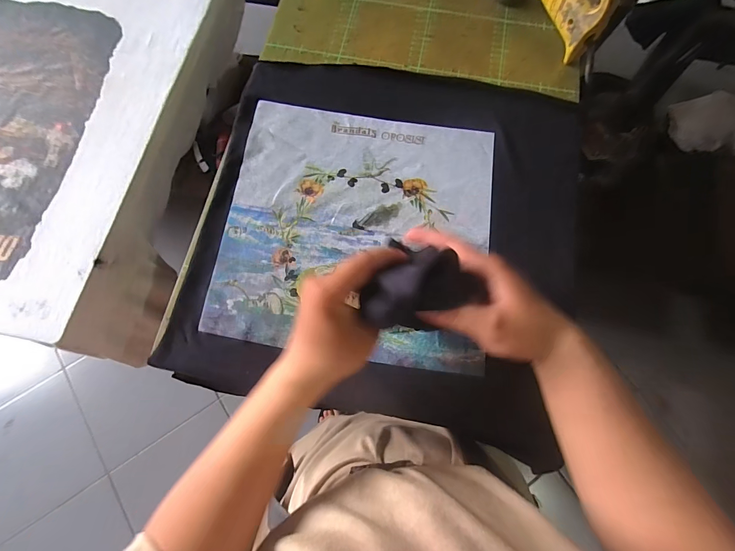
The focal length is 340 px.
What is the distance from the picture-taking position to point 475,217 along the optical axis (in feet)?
1.21

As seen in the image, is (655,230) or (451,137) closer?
(451,137)

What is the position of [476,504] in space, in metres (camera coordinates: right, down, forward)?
(0.076, 0.159, 0.238)

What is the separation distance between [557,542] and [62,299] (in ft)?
1.52

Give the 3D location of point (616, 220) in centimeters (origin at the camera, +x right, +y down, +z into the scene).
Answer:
(107.5, -23.9, 148.0)

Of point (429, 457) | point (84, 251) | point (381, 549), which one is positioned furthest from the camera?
point (84, 251)

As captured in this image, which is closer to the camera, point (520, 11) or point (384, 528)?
point (384, 528)

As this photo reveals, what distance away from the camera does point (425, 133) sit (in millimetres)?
403

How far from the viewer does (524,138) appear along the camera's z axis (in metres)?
0.40

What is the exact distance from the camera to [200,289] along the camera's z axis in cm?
34.5

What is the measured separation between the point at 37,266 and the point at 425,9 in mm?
551

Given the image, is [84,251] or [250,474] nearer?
[250,474]

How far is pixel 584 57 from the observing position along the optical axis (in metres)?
0.42

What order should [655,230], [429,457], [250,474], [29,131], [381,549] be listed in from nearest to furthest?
[381,549] < [250,474] < [429,457] < [29,131] < [655,230]

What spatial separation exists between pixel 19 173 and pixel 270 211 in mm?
288

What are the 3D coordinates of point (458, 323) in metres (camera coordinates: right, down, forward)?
(0.060, 0.032, 0.228)

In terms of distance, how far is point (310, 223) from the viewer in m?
0.37

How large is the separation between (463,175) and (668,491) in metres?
0.31

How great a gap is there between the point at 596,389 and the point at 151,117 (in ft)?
1.70

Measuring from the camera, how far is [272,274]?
1.157ft

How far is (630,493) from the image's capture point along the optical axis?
23.1 cm

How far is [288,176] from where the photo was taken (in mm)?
386

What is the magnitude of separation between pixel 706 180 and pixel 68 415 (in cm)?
232.2
